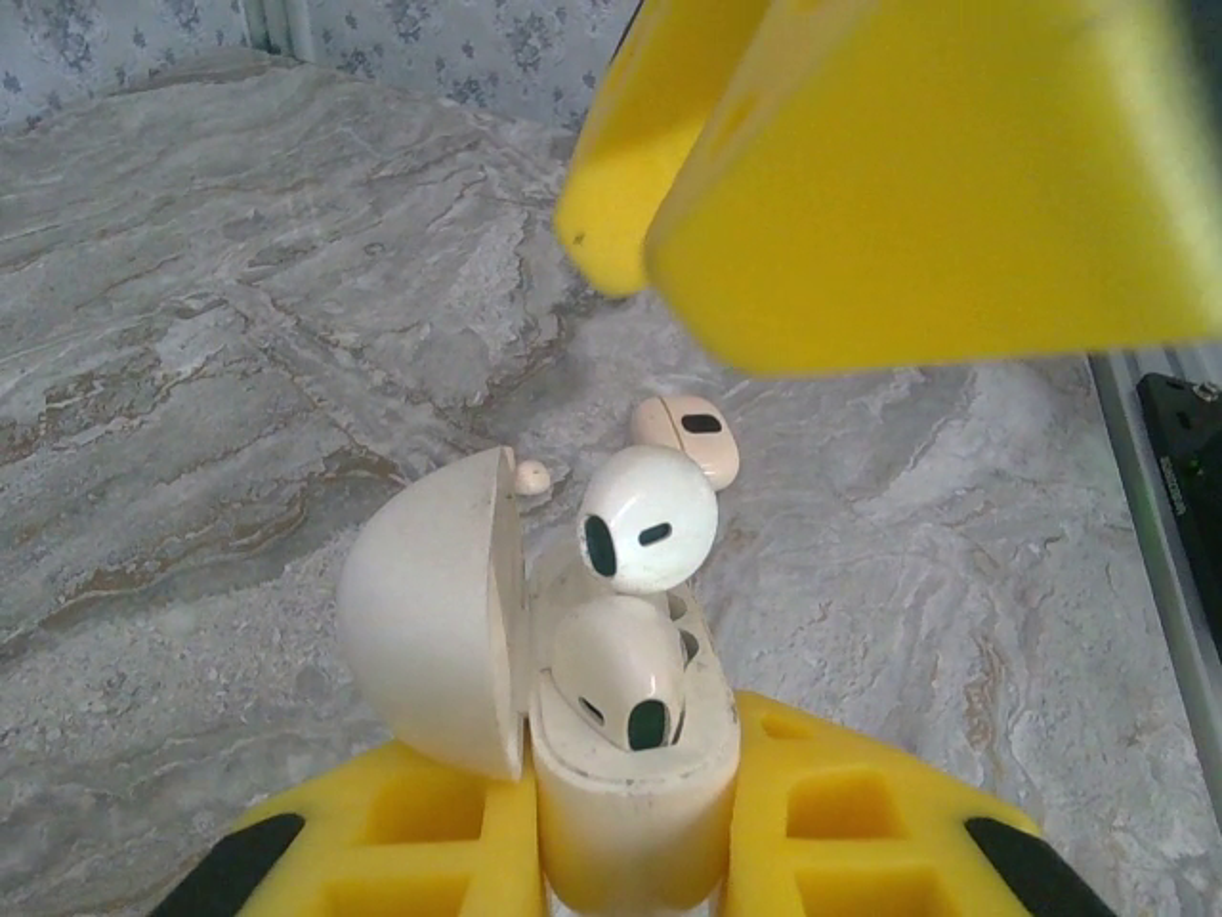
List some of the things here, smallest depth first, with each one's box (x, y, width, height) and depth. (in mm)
white wireless earbud: [552, 596, 133, 155], 68 mm
white wireless earbud: [579, 445, 139, 149], 74 mm

